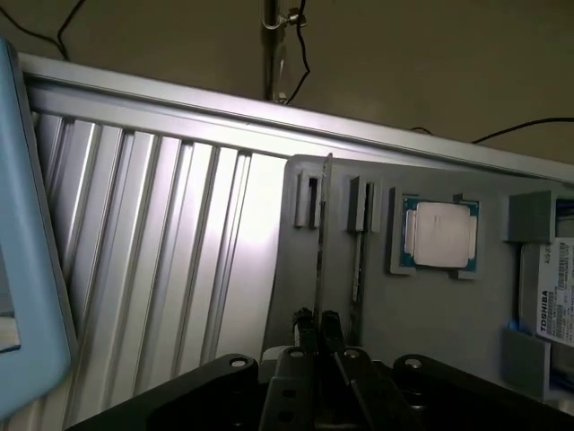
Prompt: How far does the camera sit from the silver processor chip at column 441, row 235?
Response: 22.6 centimeters

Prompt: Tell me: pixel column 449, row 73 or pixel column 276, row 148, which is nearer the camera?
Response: pixel column 276, row 148

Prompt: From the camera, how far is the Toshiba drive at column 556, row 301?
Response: 20.3 centimeters

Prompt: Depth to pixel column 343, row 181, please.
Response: 23.4 centimeters

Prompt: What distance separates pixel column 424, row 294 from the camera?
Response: 23.6 centimeters

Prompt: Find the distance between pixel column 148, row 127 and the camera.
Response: 23.8 centimeters

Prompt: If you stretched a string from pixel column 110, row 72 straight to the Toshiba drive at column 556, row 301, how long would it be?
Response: 31.6 centimeters

